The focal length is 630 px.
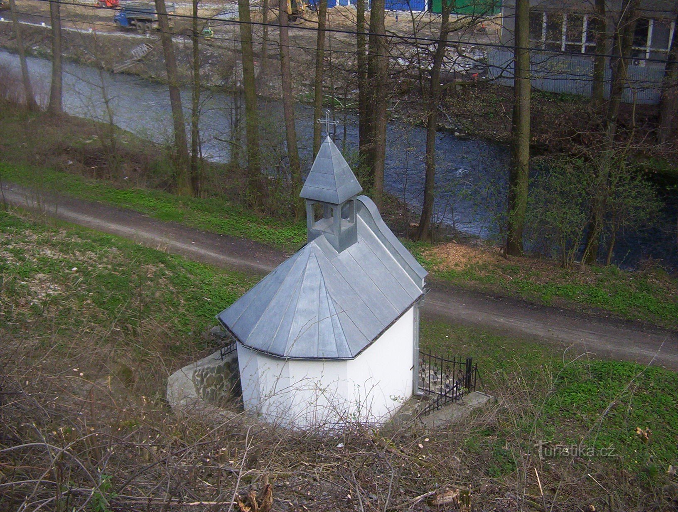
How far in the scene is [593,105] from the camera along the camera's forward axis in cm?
1819

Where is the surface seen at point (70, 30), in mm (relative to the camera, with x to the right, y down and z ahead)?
(-13538, -11363, 31469)

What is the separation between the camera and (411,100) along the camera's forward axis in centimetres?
1761

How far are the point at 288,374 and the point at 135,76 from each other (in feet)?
81.3

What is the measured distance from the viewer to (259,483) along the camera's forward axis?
6031 mm

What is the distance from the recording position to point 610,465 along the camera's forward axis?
7871 mm

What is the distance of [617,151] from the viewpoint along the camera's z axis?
15.4 meters

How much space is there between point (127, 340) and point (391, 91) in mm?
9633

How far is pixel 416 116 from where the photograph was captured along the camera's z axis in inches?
662

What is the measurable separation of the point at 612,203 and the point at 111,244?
12.0m

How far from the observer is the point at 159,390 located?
9.37 metres

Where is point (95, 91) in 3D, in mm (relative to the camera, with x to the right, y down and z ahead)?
(-10546, -7142, 27109)

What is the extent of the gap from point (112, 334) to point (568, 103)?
16002mm

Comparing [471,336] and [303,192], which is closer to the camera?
[303,192]

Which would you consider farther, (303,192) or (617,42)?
(617,42)

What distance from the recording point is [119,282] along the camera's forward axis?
12.9 metres

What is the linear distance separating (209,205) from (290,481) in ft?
44.7

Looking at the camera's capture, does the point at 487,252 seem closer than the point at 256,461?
No

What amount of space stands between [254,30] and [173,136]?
4158 mm

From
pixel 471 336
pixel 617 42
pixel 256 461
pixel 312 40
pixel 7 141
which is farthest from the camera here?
pixel 312 40

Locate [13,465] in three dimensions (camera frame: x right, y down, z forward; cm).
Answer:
(-293, 188, 563)

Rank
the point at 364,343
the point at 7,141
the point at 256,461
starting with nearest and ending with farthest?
the point at 256,461, the point at 364,343, the point at 7,141

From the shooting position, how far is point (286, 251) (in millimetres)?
16438
